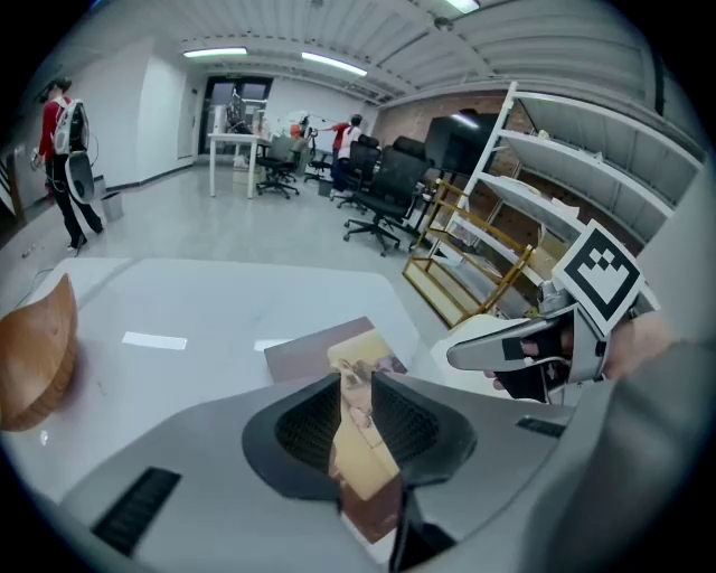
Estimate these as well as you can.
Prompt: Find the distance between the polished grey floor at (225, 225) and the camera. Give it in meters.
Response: 1.21 meters

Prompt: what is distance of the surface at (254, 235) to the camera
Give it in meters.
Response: 1.22 meters

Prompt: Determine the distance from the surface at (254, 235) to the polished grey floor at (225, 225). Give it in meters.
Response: 0.34 meters

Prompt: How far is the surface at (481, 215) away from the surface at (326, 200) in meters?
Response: 2.22 meters

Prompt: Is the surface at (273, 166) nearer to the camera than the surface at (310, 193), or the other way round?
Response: the surface at (273, 166)

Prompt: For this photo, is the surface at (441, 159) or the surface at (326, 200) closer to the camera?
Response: the surface at (441, 159)

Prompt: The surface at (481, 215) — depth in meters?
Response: 1.61 meters

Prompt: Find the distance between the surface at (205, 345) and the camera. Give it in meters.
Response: 0.18 meters

